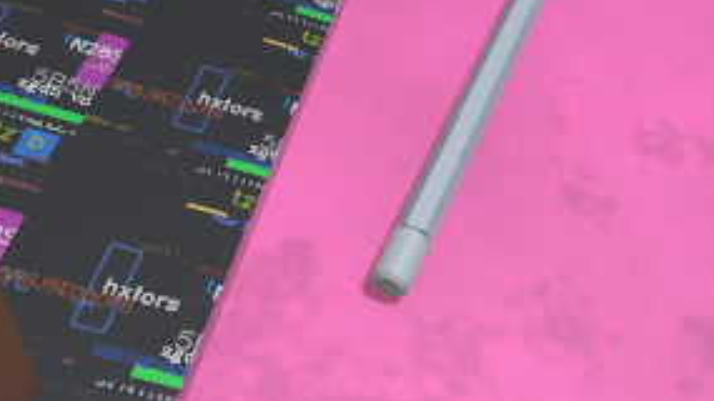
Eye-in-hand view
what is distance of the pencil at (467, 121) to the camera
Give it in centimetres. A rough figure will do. 21 cm, roughly.
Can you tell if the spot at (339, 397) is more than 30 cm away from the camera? No.
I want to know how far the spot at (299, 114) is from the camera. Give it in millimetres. It's 219 mm away.
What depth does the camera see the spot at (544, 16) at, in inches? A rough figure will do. 10 in or so.
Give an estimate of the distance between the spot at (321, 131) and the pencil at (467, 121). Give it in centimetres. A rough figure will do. 3 cm or so.
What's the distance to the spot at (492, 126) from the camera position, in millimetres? 224 mm, roughly.
